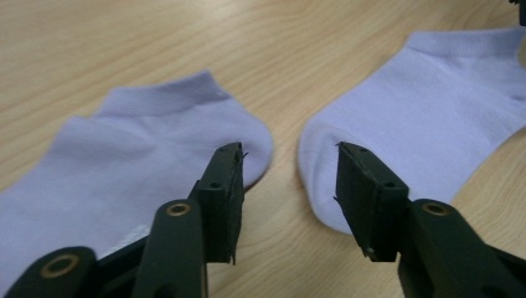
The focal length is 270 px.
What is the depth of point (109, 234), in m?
0.121
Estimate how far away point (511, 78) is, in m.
0.184
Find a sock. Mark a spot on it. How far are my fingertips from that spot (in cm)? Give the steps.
Where the fingertips would meet: pixel (286, 167), depth ≈ 11.4 cm
Sock: pixel (436, 109), depth ≈ 16.8 cm
Ahead = object depth − fingertip depth = 16.8 − 11.4 = 5.4 cm
Right of the fingertips ≈ 9.9 cm
Down from the fingertips ≈ -3.2 cm
Straight-line distance = √(ahead² + right² + down²) = √(5.4² + 9.9² + (-3.2)²) = 11.7 cm
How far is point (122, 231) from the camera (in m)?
0.122
